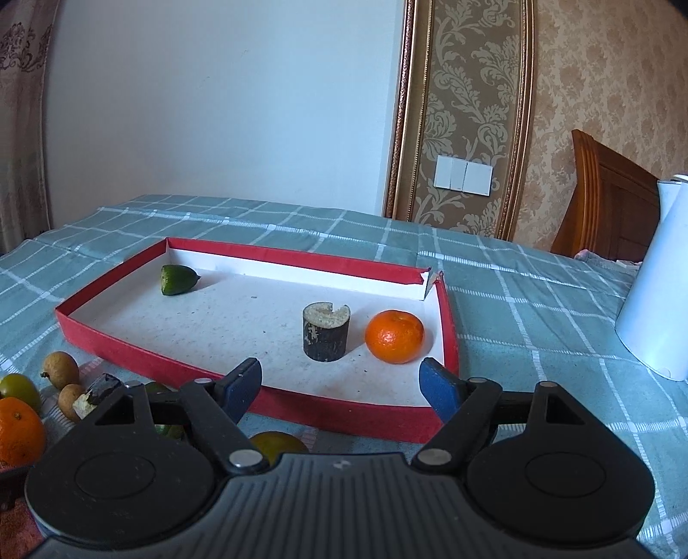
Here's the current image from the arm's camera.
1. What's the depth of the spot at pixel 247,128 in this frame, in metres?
0.800 metres
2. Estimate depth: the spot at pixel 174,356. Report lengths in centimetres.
22.0 centimetres
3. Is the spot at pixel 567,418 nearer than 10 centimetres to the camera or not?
Yep
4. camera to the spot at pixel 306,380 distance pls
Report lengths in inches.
8.6 inches
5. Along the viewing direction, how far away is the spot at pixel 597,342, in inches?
11.2 inches
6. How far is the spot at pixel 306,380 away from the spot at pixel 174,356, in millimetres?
105 millimetres
